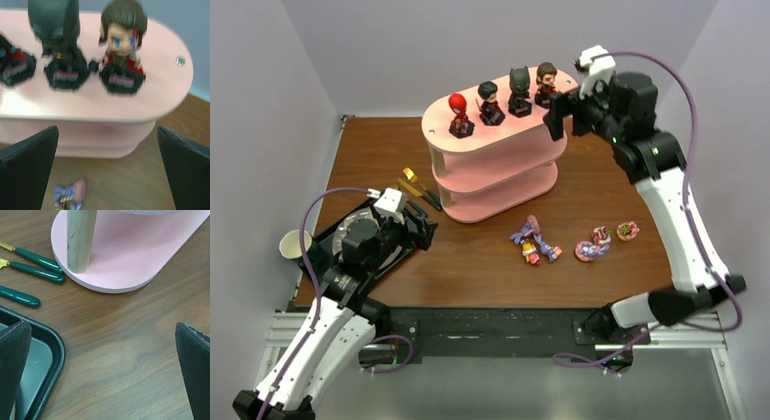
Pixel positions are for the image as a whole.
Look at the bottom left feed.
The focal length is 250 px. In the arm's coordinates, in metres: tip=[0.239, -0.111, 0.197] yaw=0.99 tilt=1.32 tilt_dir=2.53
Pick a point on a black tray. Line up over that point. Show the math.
Black tray: at (45, 345)
Spot straight below the gripper: (88, 372)
Error right in the image ≈ -0.056 m
Error up in the image ≈ 0.033 m
Image right, in the arm's axes = (cos(yaw), sin(yaw)) = (cos(0.99), sin(0.99)) = (0.549, 0.836)
Image up, in the arm's axes = (-sin(yaw), cos(yaw)) = (-0.836, 0.549)
Move = error right * image right + error up * image up = -0.056 * (0.549, 0.836) + 0.033 * (-0.836, 0.549) = (-0.058, -0.029) m
Target = tip + move = (0.239, -0.111) + (-0.058, -0.029) = (0.181, -0.140) m
Length of the move = sqrt((-0.058)^2 + (-0.029)^2) = 0.065 m
Lined up before the move (within 0.02 m)? 0.065 >= 0.02, so no
